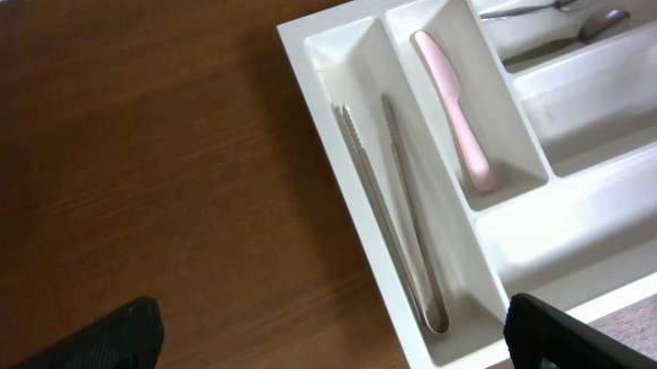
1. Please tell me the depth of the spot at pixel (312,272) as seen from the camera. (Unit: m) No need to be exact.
about 0.34 m
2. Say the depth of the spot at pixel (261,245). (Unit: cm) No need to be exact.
about 34 cm
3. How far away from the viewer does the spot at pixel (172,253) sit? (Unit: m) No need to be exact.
about 0.34 m
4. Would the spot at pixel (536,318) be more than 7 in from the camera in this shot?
no
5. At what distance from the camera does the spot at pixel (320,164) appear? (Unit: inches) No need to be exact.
about 14 in
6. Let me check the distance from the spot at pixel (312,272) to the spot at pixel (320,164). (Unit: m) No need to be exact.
about 0.10 m
